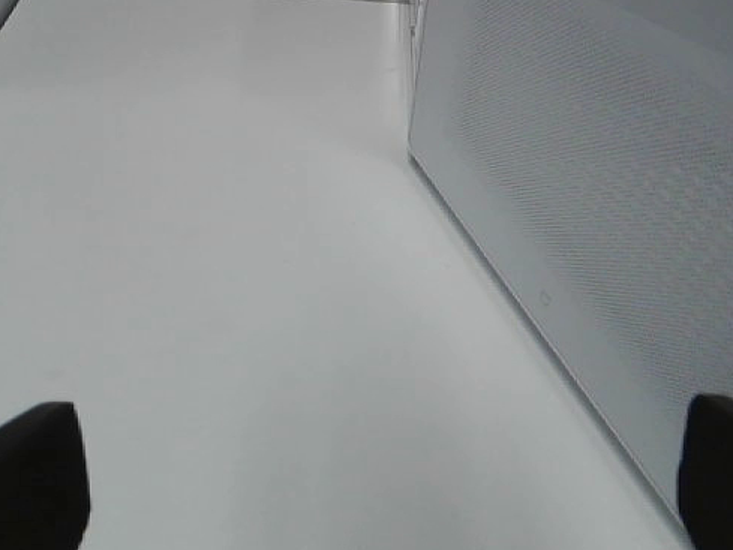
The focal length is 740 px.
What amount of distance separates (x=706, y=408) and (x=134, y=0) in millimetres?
653

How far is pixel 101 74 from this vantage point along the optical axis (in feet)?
1.916

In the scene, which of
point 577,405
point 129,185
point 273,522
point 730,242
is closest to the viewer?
point 730,242

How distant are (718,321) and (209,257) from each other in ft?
0.961

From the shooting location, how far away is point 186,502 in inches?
14.10

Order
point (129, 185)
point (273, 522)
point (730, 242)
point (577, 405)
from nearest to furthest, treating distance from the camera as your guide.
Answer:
point (730, 242) < point (273, 522) < point (577, 405) < point (129, 185)

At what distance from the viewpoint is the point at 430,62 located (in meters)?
0.469

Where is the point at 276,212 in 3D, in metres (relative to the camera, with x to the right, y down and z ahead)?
(-0.059, -0.042, 0.490)

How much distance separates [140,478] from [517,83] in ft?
0.905

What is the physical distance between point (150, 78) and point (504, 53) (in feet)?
1.012

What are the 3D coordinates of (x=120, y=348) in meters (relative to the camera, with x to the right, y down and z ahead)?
(-0.135, 0.040, 0.415)

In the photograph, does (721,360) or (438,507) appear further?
(438,507)

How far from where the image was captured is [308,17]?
2.120 feet

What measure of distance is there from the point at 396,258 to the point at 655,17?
222mm

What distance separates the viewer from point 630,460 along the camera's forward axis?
15.00 inches

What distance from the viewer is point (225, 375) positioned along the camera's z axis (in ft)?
1.331

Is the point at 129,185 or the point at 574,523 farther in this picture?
the point at 129,185

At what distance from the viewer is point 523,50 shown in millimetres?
374

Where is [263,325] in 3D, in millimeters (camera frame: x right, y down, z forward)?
(-59, 29, 428)

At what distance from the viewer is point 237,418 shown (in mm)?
389

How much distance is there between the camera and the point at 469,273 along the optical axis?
459mm

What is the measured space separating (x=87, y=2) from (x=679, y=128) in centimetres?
54.3
